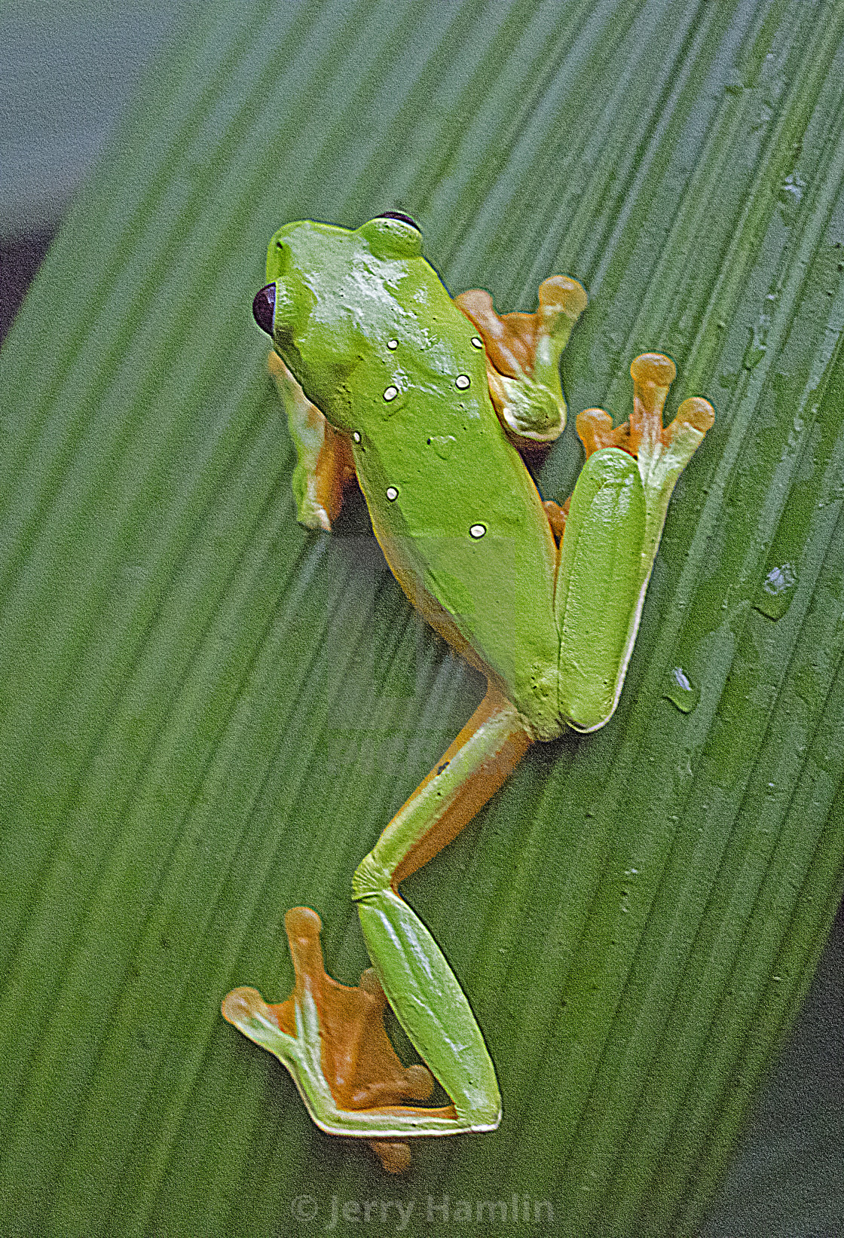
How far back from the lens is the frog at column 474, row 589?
3.8 inches

